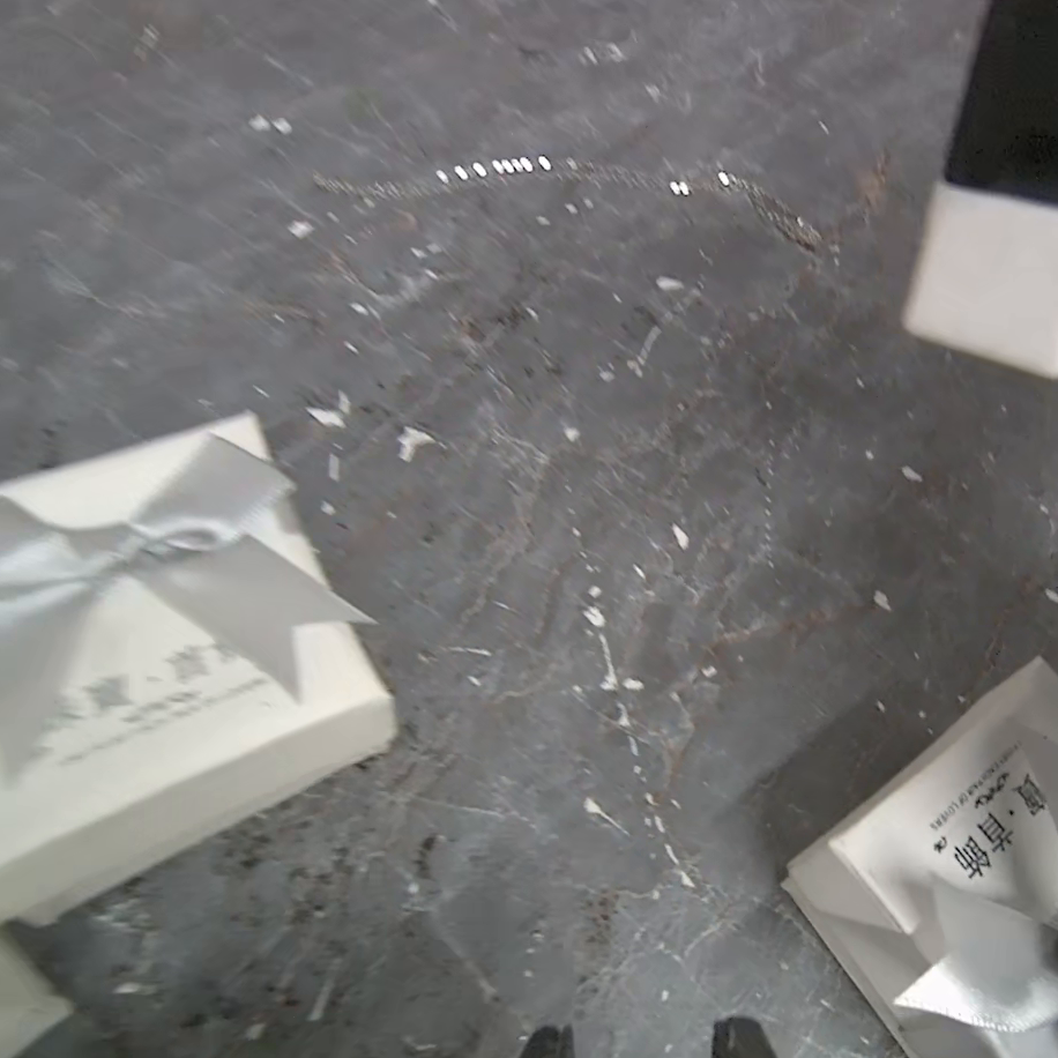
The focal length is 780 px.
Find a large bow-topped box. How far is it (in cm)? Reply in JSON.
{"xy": [133, 683], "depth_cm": 14.0}
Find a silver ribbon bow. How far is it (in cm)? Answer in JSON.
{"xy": [34, 567], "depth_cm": 14.4}
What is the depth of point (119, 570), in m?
0.147
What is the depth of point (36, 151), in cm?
24.8
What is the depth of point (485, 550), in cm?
21.2
